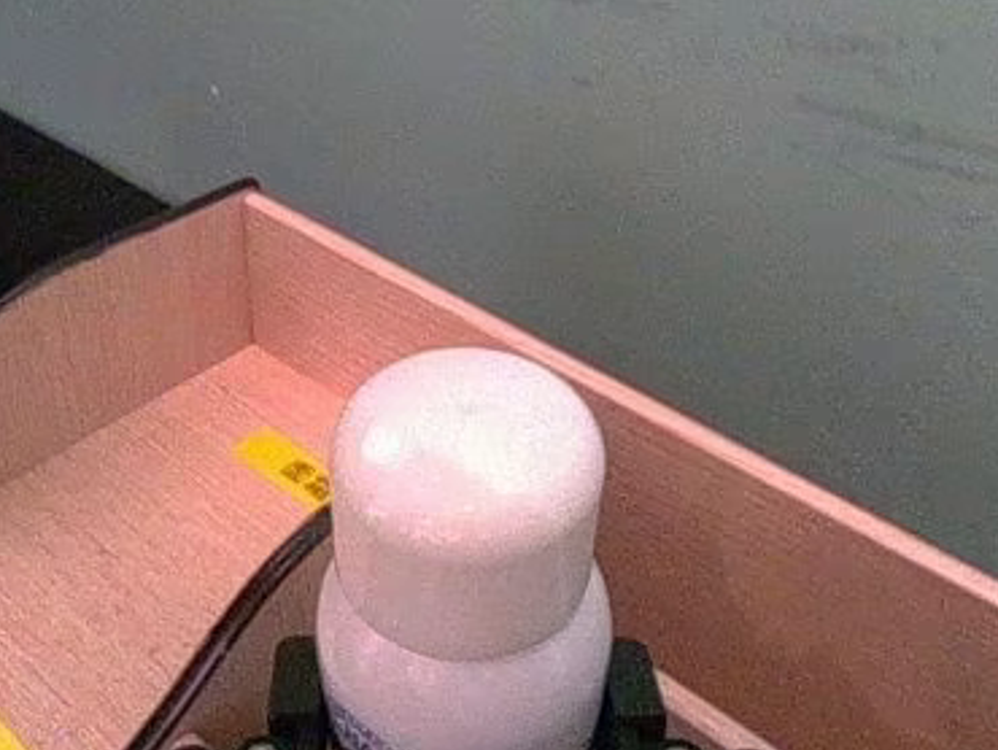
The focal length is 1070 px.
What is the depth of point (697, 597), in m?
0.25
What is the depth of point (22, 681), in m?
0.24
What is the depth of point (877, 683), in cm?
22.2
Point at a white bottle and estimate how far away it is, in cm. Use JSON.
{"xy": [465, 621], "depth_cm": 12.6}
